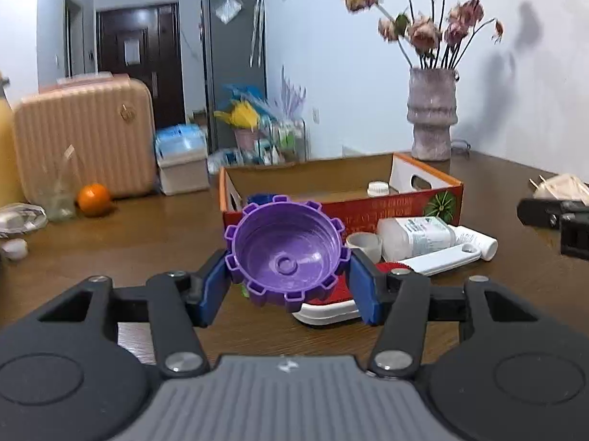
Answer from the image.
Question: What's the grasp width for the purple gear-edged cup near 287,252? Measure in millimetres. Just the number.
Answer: 46

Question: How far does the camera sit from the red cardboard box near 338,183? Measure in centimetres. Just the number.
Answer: 65.6

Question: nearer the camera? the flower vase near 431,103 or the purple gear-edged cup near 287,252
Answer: purple gear-edged cup

